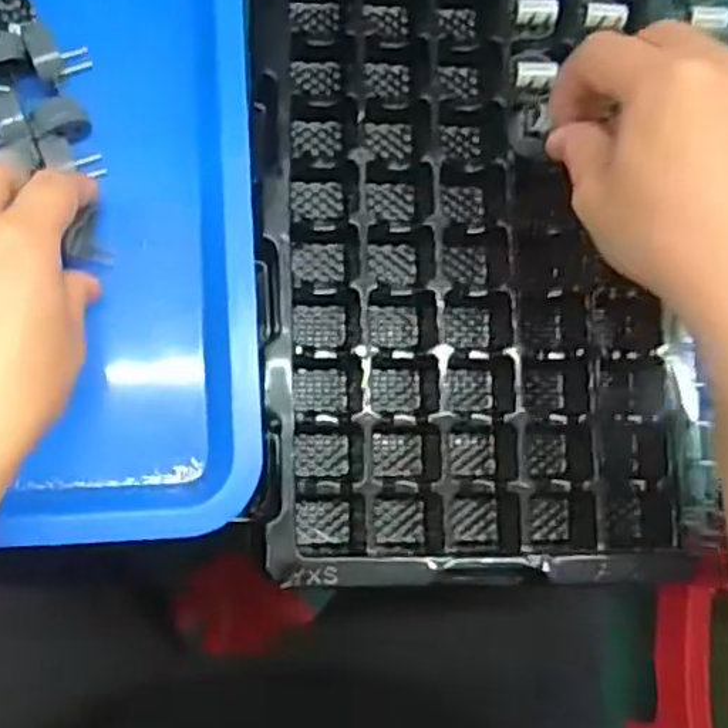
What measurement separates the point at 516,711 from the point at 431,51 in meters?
0.380

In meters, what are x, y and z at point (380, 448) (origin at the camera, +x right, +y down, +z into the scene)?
(0.006, 0.044, 0.417)

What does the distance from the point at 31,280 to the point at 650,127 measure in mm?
249

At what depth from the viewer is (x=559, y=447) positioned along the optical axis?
0.437 metres

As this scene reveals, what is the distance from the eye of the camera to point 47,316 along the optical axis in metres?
0.305

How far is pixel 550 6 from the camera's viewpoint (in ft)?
1.451

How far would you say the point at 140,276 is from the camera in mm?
442

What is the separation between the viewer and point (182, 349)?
0.437 metres

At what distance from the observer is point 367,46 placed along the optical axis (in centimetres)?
41.8

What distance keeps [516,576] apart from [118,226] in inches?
11.02

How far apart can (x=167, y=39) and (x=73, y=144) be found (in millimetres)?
90

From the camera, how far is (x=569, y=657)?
54.0cm

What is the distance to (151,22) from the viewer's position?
1.420ft

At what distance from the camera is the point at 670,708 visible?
3.631 feet

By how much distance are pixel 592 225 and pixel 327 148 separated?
147 millimetres

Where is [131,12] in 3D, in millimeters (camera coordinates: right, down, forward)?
(-127, -190, 429)

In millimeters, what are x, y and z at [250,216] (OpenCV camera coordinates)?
(-56, -70, 385)

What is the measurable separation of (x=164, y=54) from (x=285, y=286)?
0.159 meters
